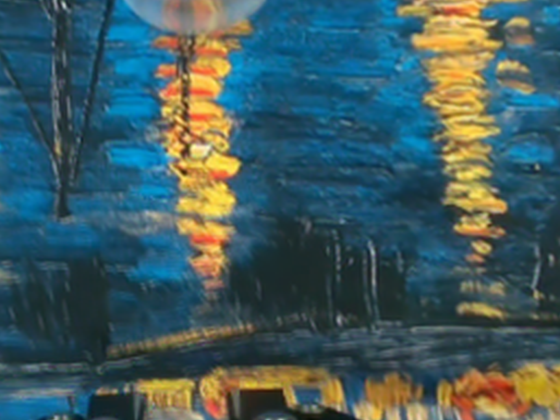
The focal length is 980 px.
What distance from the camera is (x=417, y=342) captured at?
0.415 meters

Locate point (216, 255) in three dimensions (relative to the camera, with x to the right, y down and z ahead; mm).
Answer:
(-26, 19, 411)

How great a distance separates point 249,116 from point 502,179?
0.107 metres

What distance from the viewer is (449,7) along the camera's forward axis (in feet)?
1.354

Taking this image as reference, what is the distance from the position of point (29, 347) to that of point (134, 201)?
75 millimetres

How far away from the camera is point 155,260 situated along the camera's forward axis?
41.0cm

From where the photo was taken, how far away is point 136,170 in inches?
16.08

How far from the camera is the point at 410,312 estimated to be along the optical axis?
0.415 meters

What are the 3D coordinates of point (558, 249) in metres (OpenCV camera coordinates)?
(0.114, 0.016, 0.418)

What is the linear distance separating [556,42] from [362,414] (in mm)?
174

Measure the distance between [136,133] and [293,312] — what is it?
0.099m

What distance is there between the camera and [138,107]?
408 millimetres

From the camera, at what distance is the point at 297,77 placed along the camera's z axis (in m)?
0.411

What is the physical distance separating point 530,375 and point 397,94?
0.127m

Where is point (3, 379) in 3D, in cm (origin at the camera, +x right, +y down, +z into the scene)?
(-11.5, 7.1, 40.7)

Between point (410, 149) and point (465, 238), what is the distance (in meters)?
0.043

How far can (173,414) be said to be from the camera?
1.351 feet

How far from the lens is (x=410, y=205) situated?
41.5 cm
